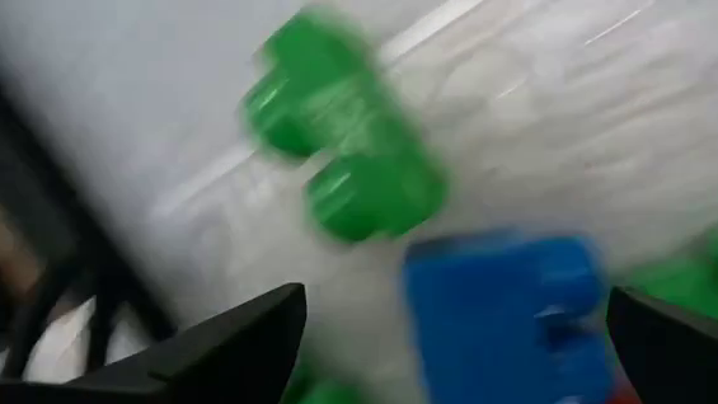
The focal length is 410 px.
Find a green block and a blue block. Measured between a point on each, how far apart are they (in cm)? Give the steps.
Green block: pixel (338, 140), depth ≈ 11.5 cm
Blue block: pixel (503, 337), depth ≈ 12.0 cm
Offset across the image ≈ 7.4 cm
Depth offset = 12.0 − 11.5 = 0.5 cm
Distance = √(offset across the image² + depth offset²) = √(7.4² + 0.5²) = 7.4 cm
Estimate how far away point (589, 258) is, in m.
0.12
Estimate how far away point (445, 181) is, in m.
0.14
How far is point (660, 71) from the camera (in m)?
0.13
